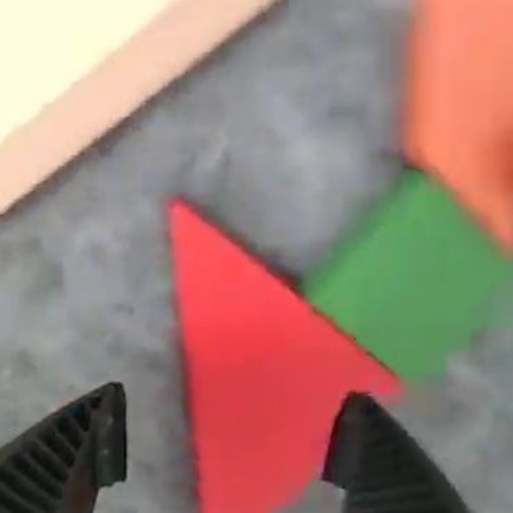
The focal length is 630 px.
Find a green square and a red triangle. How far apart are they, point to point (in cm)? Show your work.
Green square: at (416, 279), depth: about 14.6 cm
Red triangle: at (271, 367), depth: about 14.5 cm
Gap in the image plane: about 3.9 cm
Depth gap = 14.6 - 14.5 = 0.1 cm
Distance = sqrt(gap in the image plane^2 + depth gap^2) = sqrt(3.9^2 + 0.1^2) = 3.9 cm
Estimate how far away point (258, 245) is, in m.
0.14
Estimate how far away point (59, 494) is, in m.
0.10
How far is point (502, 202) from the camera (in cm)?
14.1
